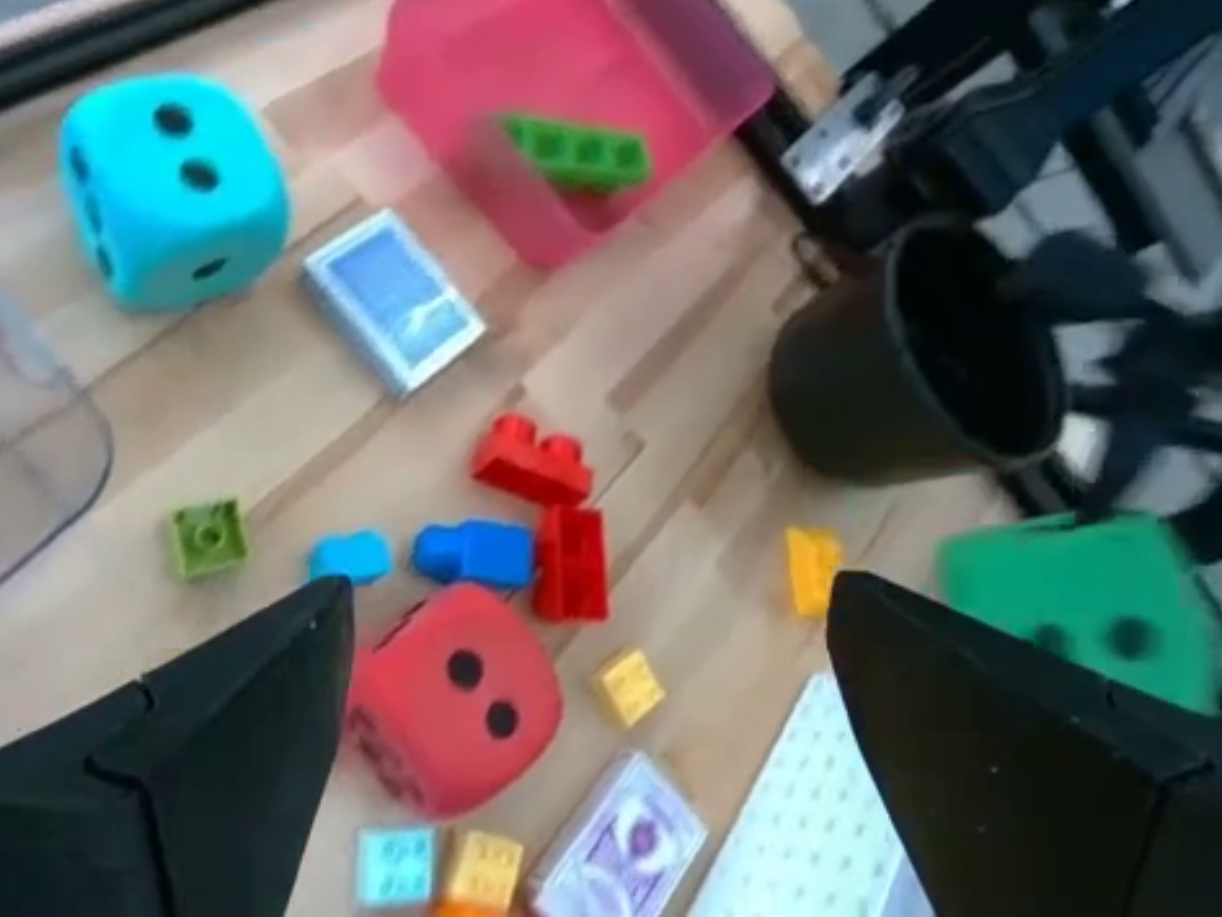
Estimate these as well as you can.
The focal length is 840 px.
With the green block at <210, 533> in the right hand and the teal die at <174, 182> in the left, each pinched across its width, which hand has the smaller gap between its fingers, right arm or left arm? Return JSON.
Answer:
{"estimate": "right arm"}
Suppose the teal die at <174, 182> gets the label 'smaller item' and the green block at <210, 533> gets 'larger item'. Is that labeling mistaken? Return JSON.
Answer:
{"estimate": "yes"}
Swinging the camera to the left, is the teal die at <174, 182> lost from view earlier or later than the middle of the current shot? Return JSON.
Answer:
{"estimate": "later"}
